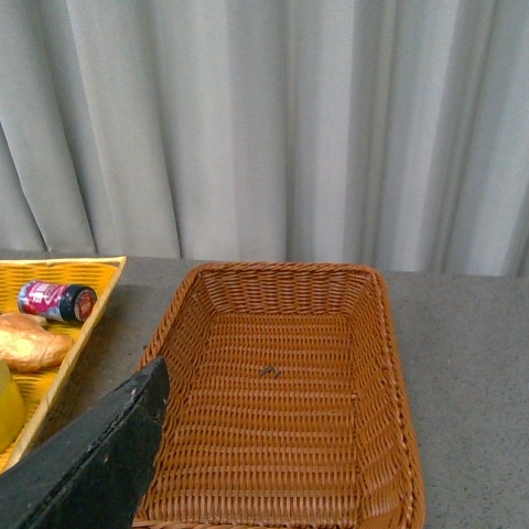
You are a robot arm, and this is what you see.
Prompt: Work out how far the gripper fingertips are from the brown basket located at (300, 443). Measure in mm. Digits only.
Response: 326

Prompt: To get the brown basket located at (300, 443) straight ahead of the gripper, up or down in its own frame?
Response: down

